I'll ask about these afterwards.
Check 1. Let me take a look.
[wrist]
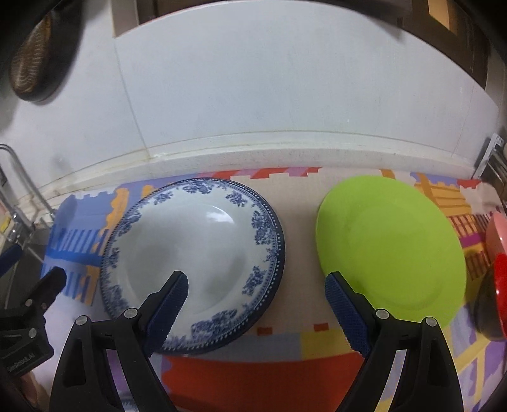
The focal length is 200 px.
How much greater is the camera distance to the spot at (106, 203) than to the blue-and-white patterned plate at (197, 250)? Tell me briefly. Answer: Looks like 5.4 cm.
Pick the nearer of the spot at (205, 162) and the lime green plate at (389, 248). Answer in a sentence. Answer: Pretty sure it's the lime green plate at (389, 248).
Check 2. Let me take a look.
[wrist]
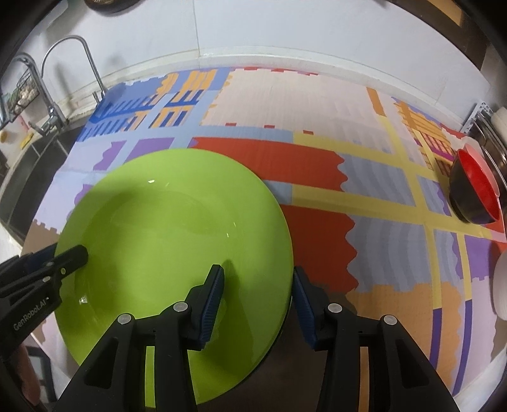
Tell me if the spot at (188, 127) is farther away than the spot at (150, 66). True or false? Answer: false
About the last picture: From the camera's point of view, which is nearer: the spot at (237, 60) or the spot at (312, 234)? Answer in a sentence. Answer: That would be the spot at (312, 234).
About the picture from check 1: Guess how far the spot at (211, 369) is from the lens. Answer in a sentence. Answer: That's 12.6 cm.
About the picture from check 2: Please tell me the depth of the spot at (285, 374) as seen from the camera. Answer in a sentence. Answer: The spot at (285, 374) sits about 11.0 cm away.
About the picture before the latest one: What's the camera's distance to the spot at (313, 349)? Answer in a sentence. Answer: The camera is 13.4 cm from the spot at (313, 349).
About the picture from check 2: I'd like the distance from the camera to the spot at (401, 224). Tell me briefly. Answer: 16.9 cm from the camera.
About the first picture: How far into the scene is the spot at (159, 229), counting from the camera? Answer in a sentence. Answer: It's 22.5 cm away.
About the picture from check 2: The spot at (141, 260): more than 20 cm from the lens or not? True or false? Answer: false
